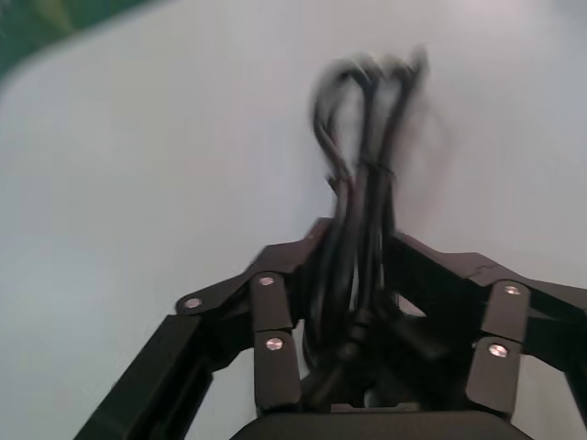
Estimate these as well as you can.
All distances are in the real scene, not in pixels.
Q1. need distance pixel 260,92 to pixel 581,56
No need to be exact.
A1. Estimated: 21 centimeters.

Q2. What is the depth value of pixel 30,320? No need to be exact.
A2. Looks like 27 centimeters.

Q3. I need to know: is pixel 513,76 over 17 centimeters from the camera? Yes or no?
A3. Yes.

Q4. Which of pixel 260,92 and pixel 544,100 is the camera farther from?
A4. Probably pixel 260,92.

